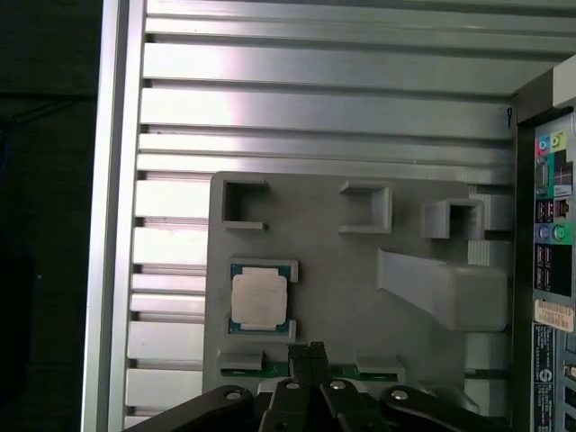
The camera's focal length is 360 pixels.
the depth at the grey tray at column 342, row 297? Roughly is fine.
Around 30cm.
the depth at the counter at column 316, row 108? Roughly is fine.
Around 31cm.
the depth at the cpu at column 259, row 301? Roughly is fine.
Around 28cm.
the depth at point column 94, row 276? Roughly is fine.
Around 30cm.
the depth at point column 111, row 382? Roughly is fine.
Around 30cm.
